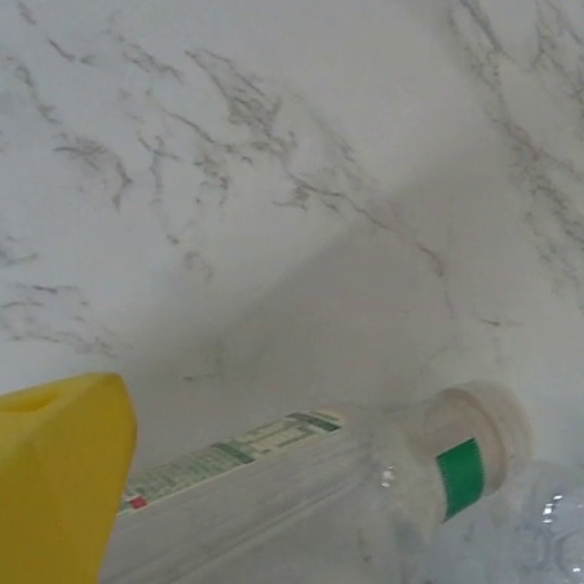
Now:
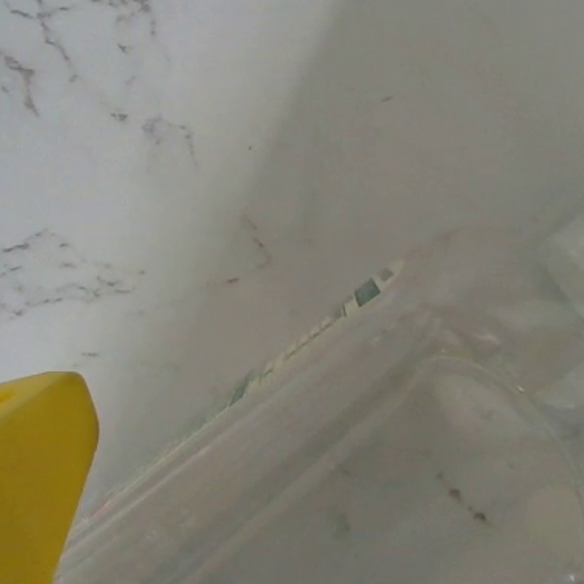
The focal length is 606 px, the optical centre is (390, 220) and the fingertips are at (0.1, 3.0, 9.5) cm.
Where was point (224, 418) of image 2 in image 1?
[241, 471]
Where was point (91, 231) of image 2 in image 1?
[110, 303]
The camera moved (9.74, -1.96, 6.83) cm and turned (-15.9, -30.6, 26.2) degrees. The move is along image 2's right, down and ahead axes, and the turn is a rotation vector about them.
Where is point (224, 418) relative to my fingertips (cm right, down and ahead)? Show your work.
In image 1: (241, 471)
Lens distortion: small
Without the rotation = (241, 471) rotated by (15.9, 30.6, -26.2) degrees = (650, 264)
Parallax in x = 650 - 224 = 426 px
Pixels from centre = 650 - 390 = 260 px
Depth = (focal length * move right - pixels from centre * move ahead) / parallax = (606 * 9.74 - 260 * 6.83) / 426 = (5902.44 - 1775.8) / 426 = 4126.64 / 426 = 9.7 cm
Right of the camera = (x - centre x) * depth / focal length = (224 - 390) * 9.7 / 606 = -2.7 cm
Down from the camera = (y - centre y) * depth / focal length = (418 - 220) * 9.7 / 606 = 3.2 cm
Offset = (right, down, depth) - fingertips = (-2.7, 3.2, 9.7) - (0.1, 3.0, 9.5) = (-2.8, 0.2, 0.2) cm
Is that point where the fingertips would close? maybe
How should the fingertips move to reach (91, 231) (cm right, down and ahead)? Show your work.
In image 1: (110, 303)
Lens distortion: small
Without the rotation = (110, 303) rotated by (15.9, 30.6, -26.2) degrees = (466, 170)
Parallax in x = 466 - 91 = 375 px
Pixels from centre = 466 - 390 = 76 px
Depth = (focal length * move right - pixels from centre * move ahead) / parallax = (606 * 9.74 - 76 * 6.83) / 375 = (5902.44 - 519.08) / 375 = 5383.36 / 375 = 14.4 cm
Right of the camera = (x - centre x) * depth / focal length = (91 - 390) * 14.4 / 606 = -7.1 cm
Down from the camera = (y - centre y) * depth / focal length = (231 - 220) * 14.4 / 606 = 0.3 cm
Offset = (right, down, depth) - fingertips = (-7.1, 0.3, 14.4) - (0.1, 3.0, 9.5) = (-7.2, -2.7, 4.9) cm
Is that point where the fingertips would close? no
